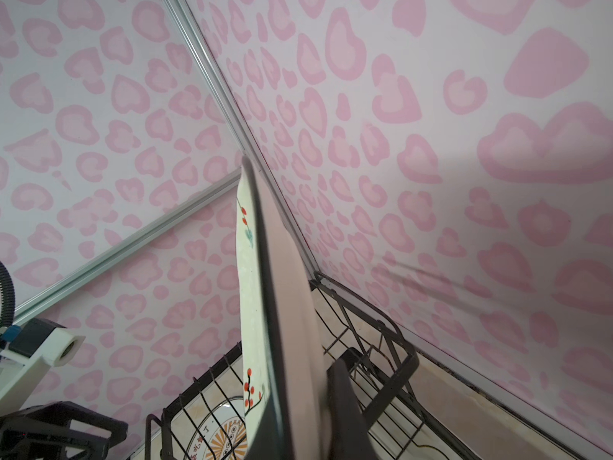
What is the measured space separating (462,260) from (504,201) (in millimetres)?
106

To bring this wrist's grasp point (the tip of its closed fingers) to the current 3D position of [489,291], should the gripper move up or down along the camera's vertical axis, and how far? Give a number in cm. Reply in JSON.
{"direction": "down", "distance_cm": 2.5}

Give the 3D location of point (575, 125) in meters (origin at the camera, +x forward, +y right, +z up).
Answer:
(0.192, 0.203, 0.073)

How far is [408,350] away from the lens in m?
0.26

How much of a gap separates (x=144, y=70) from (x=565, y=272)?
30.47 inches

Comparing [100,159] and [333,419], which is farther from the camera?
[100,159]

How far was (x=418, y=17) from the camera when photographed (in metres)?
0.24

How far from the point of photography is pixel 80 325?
0.59 m

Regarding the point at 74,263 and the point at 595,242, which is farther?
the point at 74,263

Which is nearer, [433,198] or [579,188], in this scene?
[579,188]

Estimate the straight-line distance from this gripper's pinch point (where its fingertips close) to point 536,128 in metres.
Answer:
0.26

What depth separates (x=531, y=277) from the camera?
282mm

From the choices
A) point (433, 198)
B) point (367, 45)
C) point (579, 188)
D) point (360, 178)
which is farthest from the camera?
point (360, 178)

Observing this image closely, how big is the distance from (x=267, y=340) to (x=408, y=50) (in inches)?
11.73

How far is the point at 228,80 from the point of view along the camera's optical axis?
0.61 meters

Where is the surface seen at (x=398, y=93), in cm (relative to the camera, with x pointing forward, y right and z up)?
(29.5, 10.5, 14.6)

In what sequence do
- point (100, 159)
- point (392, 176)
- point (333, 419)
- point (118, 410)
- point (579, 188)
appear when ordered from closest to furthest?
point (333, 419), point (579, 188), point (392, 176), point (100, 159), point (118, 410)

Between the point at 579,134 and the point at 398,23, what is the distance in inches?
7.12

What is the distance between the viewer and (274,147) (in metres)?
0.61

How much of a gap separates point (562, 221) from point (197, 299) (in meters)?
0.74

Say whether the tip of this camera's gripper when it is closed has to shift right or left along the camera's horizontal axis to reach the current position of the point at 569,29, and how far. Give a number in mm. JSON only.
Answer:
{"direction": "right", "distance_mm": 175}

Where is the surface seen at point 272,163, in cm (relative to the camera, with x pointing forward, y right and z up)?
(66.8, -8.7, 16.1)

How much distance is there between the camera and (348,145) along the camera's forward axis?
0.41m

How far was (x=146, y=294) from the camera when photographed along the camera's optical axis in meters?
0.65

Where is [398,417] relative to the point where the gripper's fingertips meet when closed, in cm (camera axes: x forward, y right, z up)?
(32.9, 15.2, -23.8)

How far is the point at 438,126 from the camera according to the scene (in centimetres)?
27.7

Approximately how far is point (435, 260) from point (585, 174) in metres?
0.21
